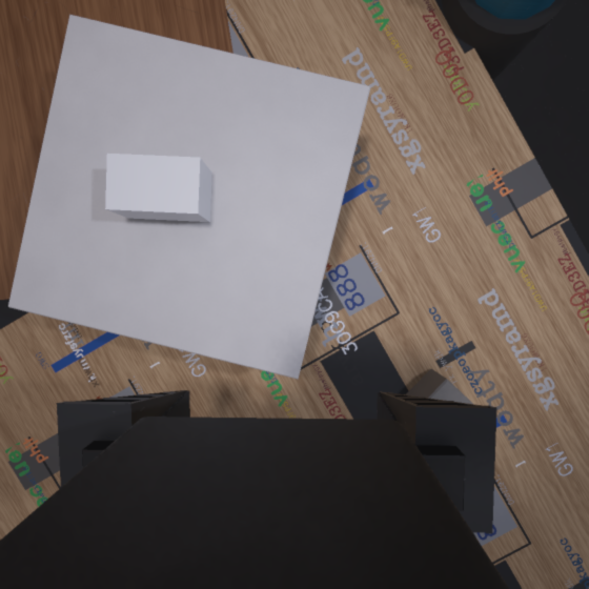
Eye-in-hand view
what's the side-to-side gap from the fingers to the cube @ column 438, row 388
right: 10.9cm
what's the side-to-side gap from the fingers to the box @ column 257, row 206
left: 1.9cm
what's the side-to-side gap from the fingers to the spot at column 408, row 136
right: 9.4cm
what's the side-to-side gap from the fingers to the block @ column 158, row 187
left: 6.9cm
